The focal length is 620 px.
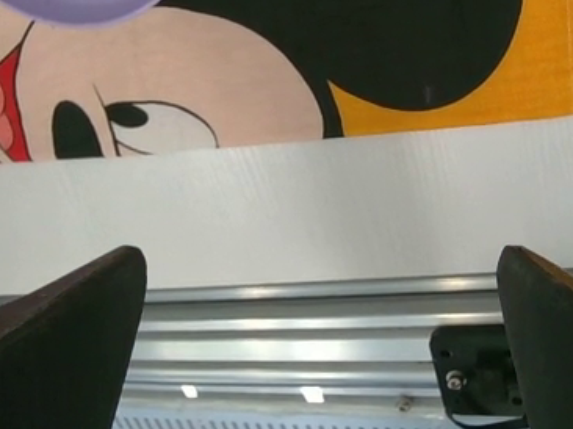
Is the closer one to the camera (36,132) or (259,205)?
(259,205)

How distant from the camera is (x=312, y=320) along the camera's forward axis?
0.44 m

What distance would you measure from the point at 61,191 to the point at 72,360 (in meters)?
0.37

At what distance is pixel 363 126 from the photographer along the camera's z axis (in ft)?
1.14

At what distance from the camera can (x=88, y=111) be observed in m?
0.41

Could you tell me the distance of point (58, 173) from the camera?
1.467 ft

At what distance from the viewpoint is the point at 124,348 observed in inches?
5.51

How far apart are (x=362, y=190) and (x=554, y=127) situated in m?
0.12

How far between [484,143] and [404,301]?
0.13 metres

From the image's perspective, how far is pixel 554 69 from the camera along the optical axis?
0.29m

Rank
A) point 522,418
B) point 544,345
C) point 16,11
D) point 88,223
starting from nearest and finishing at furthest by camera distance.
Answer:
point 544,345
point 16,11
point 522,418
point 88,223

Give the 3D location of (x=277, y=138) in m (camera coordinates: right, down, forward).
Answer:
(-0.005, -0.046, 0.371)

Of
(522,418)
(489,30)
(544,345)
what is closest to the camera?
(544,345)

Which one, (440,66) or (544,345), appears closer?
(544,345)

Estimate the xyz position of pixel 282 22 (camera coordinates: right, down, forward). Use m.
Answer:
(-0.002, -0.105, 0.331)

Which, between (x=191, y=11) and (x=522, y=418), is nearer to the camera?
(x=191, y=11)

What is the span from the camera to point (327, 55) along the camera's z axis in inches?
13.07

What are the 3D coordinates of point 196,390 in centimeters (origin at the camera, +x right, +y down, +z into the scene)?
(-7.2, 14.3, 52.0)

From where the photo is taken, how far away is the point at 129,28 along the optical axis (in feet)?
1.20

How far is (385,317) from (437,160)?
12.3cm

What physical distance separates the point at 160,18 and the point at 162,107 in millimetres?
57

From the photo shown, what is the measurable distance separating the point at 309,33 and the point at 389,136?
74 mm

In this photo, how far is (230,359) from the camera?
488 mm
